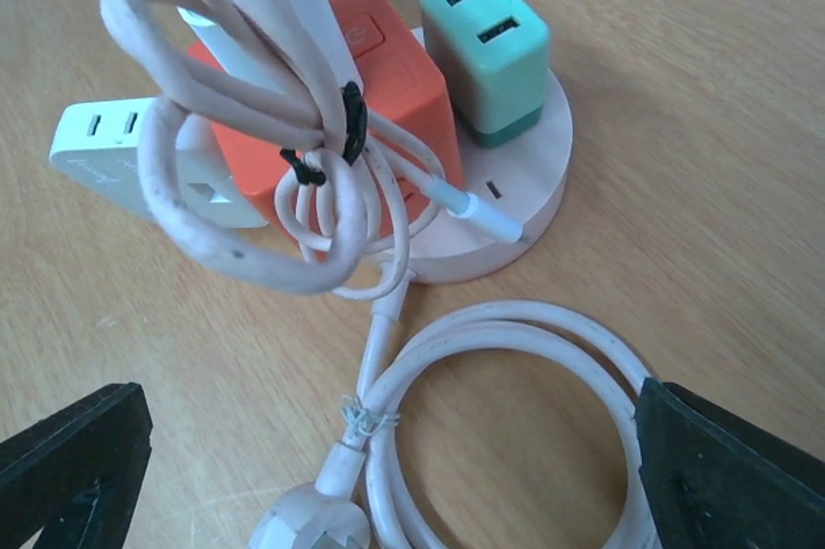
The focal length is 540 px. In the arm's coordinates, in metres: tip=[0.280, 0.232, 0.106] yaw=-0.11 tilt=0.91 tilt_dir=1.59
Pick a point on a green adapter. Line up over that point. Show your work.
Green adapter: at (486, 38)
Spot straight below the gripper: (436, 444)
Error right in the image ≈ 0.025 m
Error up in the image ≈ 0.107 m
Image right, in the arm's axes = (cos(yaw), sin(yaw)) = (cos(-0.11), sin(-0.11)) = (0.994, -0.110)
Image up, in the arm's axes = (-sin(yaw), cos(yaw)) = (0.110, 0.994)
Move = error right * image right + error up * image up = 0.025 * (0.994, -0.110) + 0.107 * (0.110, 0.994) = (0.037, 0.104) m
New position = tip + move = (0.280, 0.232) + (0.037, 0.104) = (0.317, 0.336) m
Length of the move = sqrt(0.037^2 + 0.104^2) = 0.110 m
Lined up to begin with (within 0.02 m)? 0.110 >= 0.02, so no
